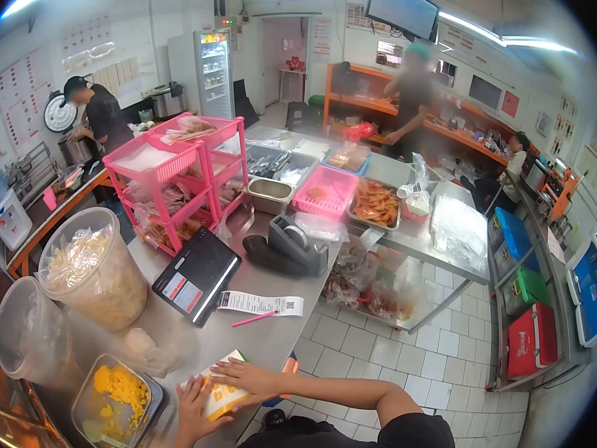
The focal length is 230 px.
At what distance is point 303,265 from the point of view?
663 millimetres

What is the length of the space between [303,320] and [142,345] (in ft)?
1.420

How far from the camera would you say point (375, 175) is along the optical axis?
3.603ft

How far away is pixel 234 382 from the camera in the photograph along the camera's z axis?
358 mm

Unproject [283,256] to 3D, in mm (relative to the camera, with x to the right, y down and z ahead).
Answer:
(-42, 94, 670)

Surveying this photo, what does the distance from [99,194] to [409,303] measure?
2472 millimetres

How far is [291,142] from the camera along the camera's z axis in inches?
48.92

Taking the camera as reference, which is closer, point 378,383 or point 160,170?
point 378,383

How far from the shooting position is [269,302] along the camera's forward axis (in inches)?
23.57

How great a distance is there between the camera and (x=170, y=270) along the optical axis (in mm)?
527

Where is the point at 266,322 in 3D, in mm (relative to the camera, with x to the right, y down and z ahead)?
(-80, 256, 556)

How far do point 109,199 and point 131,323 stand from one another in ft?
4.740

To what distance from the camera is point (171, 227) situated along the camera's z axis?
528mm

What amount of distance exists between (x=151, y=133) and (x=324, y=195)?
692 mm

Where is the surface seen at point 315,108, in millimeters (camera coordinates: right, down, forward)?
(238, -1519, 2753)

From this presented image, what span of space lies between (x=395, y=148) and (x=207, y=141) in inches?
73.95

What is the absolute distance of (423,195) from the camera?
2.765 ft

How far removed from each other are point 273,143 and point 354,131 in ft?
4.474

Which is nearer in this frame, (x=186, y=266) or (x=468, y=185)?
(x=186, y=266)

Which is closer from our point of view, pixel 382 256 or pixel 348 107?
pixel 382 256

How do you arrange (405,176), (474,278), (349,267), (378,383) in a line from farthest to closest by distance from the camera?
(349,267) > (405,176) > (474,278) > (378,383)

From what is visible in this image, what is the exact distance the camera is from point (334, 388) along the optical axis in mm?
340

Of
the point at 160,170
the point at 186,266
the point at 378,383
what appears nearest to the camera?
the point at 378,383
